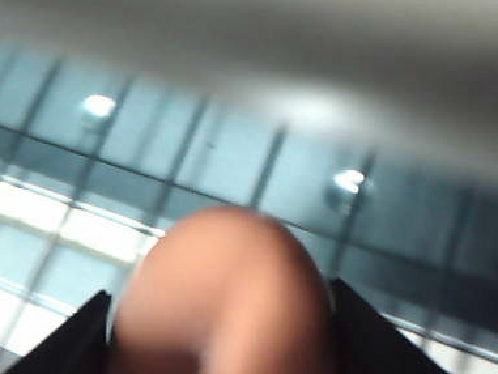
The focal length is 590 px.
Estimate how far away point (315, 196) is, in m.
0.19
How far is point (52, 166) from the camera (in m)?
0.20
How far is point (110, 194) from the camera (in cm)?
19.1
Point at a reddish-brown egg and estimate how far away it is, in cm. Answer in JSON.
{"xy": [220, 366], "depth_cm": 9.3}
